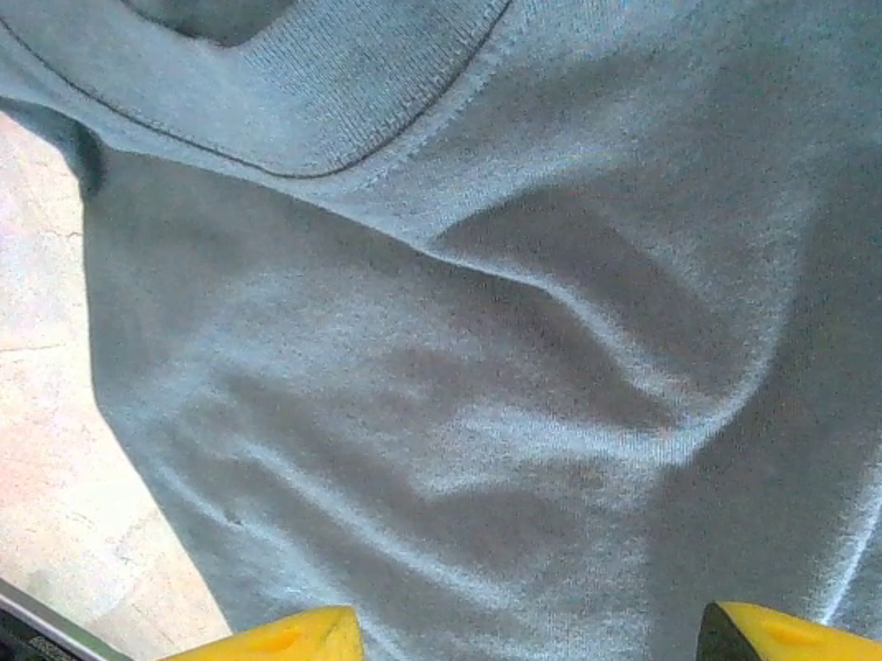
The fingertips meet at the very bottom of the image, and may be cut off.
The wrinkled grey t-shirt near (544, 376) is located 8 cm from the end effector's fingertips.
